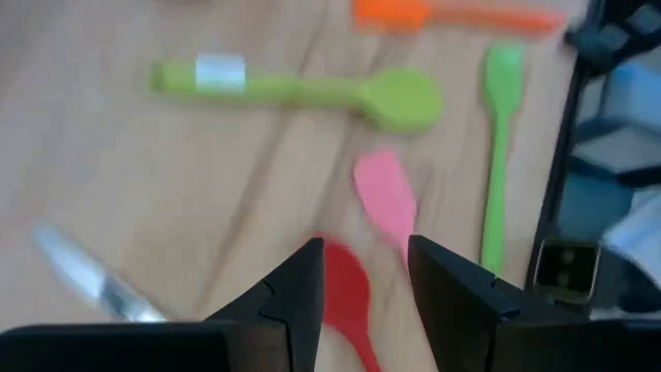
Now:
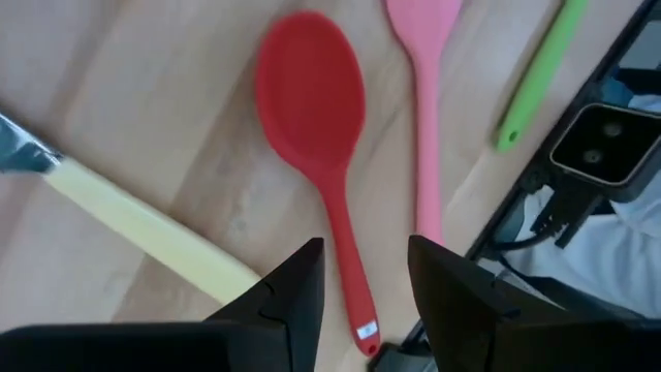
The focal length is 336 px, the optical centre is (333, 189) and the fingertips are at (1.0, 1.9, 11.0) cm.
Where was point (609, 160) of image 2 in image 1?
[575, 279]
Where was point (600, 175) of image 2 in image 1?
[572, 288]
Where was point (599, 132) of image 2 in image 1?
[560, 260]
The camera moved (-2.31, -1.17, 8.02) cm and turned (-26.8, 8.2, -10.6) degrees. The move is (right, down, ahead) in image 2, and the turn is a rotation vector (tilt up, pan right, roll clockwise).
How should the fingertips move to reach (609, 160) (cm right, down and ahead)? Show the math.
Match in image 1: (575, 279)
Lens distortion: small
Corrected for the turn = (575, 279) rotated by (26.8, -8.2, 10.6) degrees = (497, 153)
Parallax in x = 497 - 609 = -112 px
Pixels from centre = 497 - 333 = 164 px
Depth = (focal length * move right - pixels from centre * move ahead) / parallax = (336 * (-2.31) - 164 * 8.02) / (-112) = (-776.16 - 1315.28) / (-112) = -2091.44 / (-112) = 18.7 cm
Right of the camera ~ 15.6 cm
Down from the camera ~ -1.6 cm
Offset = (right, down, depth) - fingertips = (15.6, -1.6, 18.7) - (1.0, 1.9, 11.0) = (14.6, -3.5, 7.7) cm
Would the fingertips close on that exact spot? no
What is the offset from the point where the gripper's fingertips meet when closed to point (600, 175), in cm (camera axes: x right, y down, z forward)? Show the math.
Match in image 1: (572, 288)
Lens distortion: small
Corrected for the turn = (572, 288) rotated by (26.8, -8.2, 10.6) degrees = (491, 160)
Parallax in x = 491 - 600 = -109 px
Pixels from centre = 491 - 333 = 158 px
Depth = (focal length * move right - pixels from centre * move ahead) / parallax = (336 * (-2.31) - 158 * 8.02) / (-109) = (-776.16 - 1267.16) / (-109) = -2043.32 / (-109) = 18.7 cm
Right of the camera ~ 15.1 cm
Down from the camera ~ -0.8 cm
Offset = (right, down, depth) - fingertips = (15.1, -0.8, 18.7) - (1.0, 1.9, 11.0) = (14.1, -2.7, 7.7) cm
Would the fingertips close on that exact spot? no
